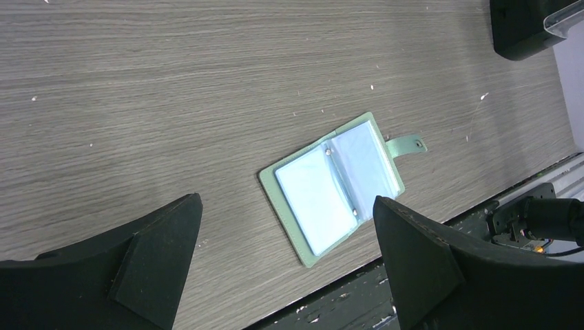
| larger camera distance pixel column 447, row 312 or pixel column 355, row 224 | pixel column 355, row 224 |
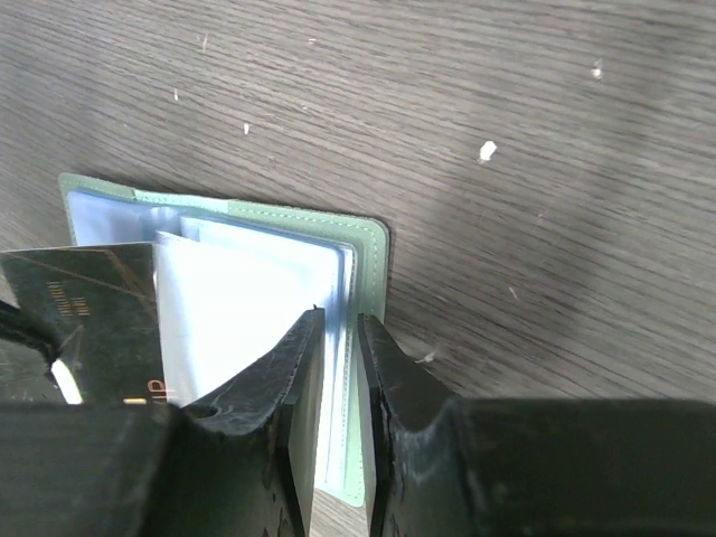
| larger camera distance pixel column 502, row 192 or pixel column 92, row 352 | pixel column 92, row 352 |
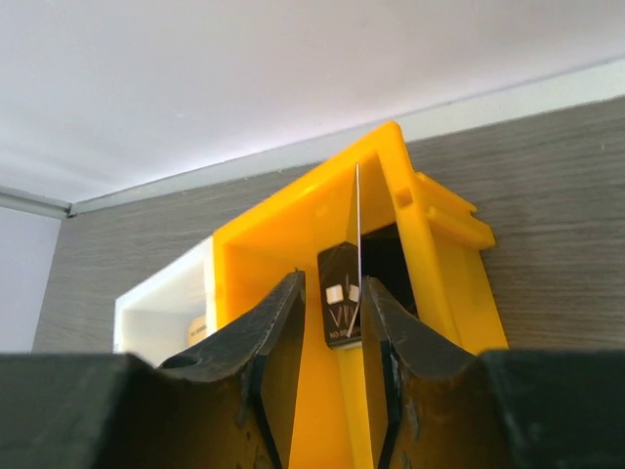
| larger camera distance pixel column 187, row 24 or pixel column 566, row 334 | pixel column 187, row 24 |
